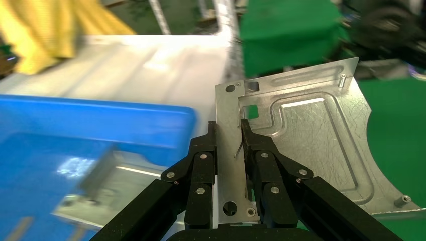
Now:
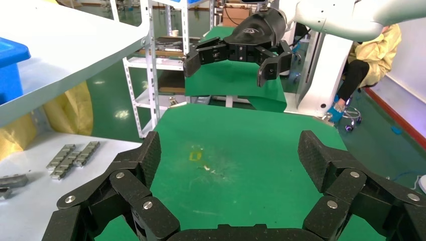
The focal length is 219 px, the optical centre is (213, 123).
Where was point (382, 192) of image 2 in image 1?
on the gripper
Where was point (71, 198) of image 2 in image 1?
on the gripper
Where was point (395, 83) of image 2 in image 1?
out of view
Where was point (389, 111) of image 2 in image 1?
out of view
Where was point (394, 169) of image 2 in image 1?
out of view
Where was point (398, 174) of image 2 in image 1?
out of view
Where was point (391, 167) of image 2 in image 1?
out of view
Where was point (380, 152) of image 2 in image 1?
out of view
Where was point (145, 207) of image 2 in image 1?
on the gripper
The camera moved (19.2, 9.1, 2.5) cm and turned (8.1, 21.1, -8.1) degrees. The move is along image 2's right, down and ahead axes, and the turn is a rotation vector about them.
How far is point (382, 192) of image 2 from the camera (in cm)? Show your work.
In image 1: it moves with the camera, so can't triangulate
Depth ≈ 9.8 cm
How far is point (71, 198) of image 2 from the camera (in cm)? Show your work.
In image 1: it moves with the camera, so can't triangulate
Depth ≈ 9.4 cm
